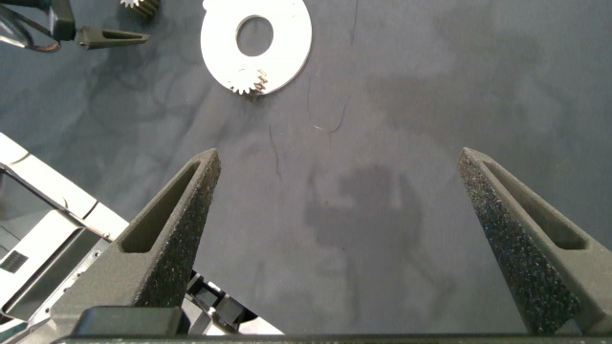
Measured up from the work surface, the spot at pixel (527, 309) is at 26.6 cm.
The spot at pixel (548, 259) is 27.5 cm above the work surface.
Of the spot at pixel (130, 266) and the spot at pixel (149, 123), the spot at pixel (130, 266) is higher.
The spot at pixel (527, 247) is 26.7 cm above the work surface.
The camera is 36.0 cm above the work surface.
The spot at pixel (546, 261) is 27.4 cm above the work surface.
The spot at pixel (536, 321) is 27.0 cm above the work surface.
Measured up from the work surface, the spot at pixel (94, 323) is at 30.7 cm.
